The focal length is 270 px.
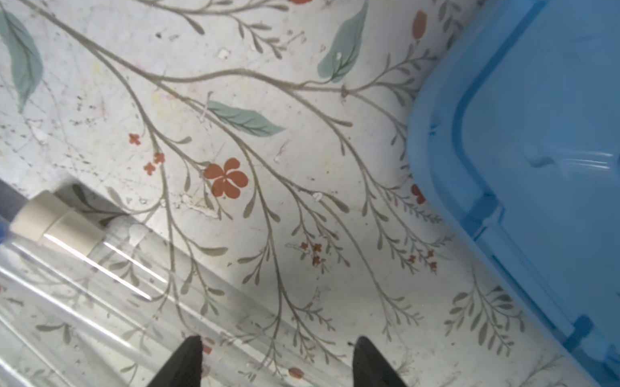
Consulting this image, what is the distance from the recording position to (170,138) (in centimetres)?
9.3

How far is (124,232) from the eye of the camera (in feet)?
0.309

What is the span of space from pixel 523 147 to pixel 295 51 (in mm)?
113

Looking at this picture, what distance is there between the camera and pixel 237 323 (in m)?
0.116

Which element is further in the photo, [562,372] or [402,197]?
[562,372]

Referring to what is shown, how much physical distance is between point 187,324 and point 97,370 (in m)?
0.039

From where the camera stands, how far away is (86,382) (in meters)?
0.100

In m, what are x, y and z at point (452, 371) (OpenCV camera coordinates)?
(0.079, 0.095, 0.163)

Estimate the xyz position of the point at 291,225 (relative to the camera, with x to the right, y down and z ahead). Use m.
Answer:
(-0.009, 0.013, 0.115)

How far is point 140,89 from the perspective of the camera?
8.7 centimetres

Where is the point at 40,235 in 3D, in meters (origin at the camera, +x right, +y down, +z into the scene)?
(-0.090, 0.013, 0.080)

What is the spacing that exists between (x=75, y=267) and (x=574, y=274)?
24.4 cm

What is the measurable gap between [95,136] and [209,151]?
38 millimetres

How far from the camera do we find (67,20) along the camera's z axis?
0.077m

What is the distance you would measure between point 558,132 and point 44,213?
0.214 m

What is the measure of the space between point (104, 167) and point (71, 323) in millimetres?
60

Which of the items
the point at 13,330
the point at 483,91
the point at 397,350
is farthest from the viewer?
the point at 397,350

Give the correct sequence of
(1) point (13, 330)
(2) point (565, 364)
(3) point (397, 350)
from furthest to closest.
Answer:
1. (2) point (565, 364)
2. (3) point (397, 350)
3. (1) point (13, 330)

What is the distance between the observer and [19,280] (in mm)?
86

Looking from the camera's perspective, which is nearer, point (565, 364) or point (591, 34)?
point (591, 34)

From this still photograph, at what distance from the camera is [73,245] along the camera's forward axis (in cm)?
8.4

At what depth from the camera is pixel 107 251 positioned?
0.307ft
